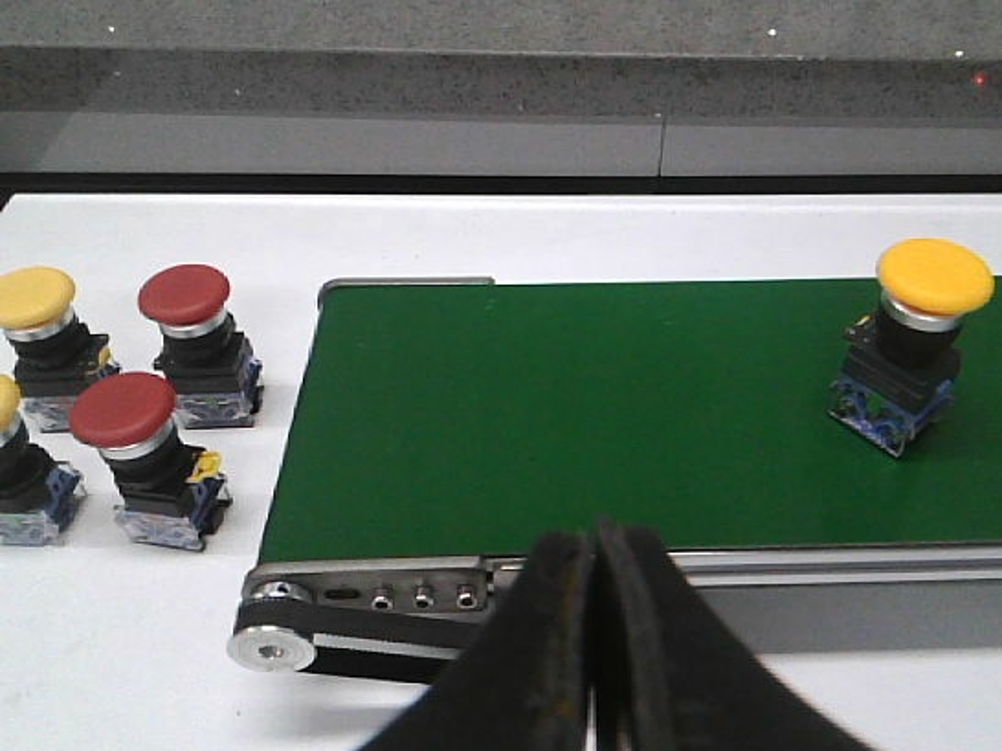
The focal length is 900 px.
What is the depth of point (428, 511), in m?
0.321
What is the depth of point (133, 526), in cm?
37.6
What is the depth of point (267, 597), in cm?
29.3
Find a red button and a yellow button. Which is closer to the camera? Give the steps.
Red button: at (180, 294), depth: about 39.3 cm
Yellow button: at (936, 276), depth: about 30.5 cm
Compare the depths: 30.5 < 39.3
Answer: yellow button
